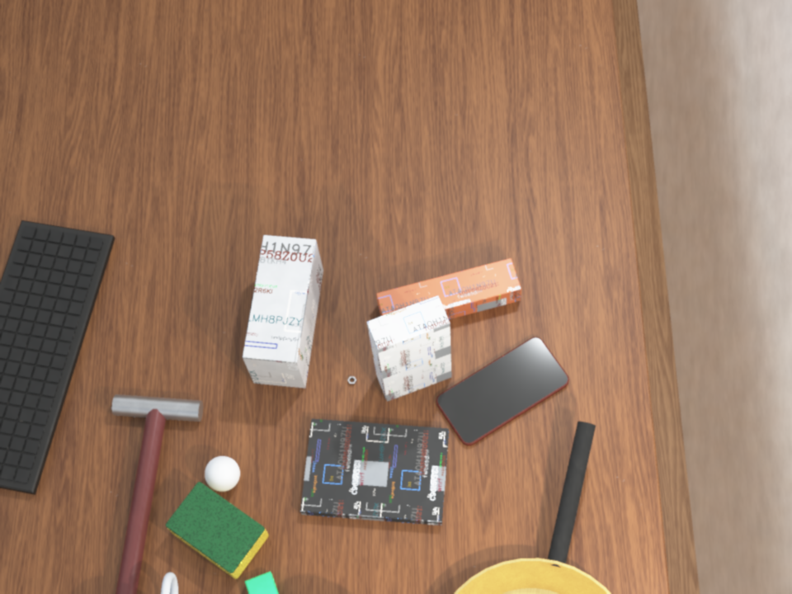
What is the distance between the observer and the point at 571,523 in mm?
1546

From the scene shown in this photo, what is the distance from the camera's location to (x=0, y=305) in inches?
68.08

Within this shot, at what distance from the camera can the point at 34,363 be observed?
1.695 m

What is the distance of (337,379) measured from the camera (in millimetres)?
1684

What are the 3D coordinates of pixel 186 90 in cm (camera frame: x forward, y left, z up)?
(186.5, 29.6, 29.1)

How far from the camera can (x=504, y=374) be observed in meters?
1.667

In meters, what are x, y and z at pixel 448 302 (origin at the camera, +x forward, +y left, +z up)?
(1.677, -0.066, -0.007)

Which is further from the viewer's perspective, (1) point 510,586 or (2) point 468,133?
(2) point 468,133

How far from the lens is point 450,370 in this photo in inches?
65.01

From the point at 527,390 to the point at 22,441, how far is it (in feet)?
2.082

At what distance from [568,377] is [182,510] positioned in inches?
19.77

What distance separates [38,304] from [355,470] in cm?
47.6

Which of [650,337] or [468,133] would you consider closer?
[468,133]

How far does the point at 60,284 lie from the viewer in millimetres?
1739

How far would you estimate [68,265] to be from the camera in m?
1.751

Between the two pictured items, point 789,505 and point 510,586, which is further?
point 789,505

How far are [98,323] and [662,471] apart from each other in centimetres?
117.7

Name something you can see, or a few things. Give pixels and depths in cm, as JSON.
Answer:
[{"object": "box", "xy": [459, 290], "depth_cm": 168.2}, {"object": "hammer", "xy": [146, 473], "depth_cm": 162.2}]
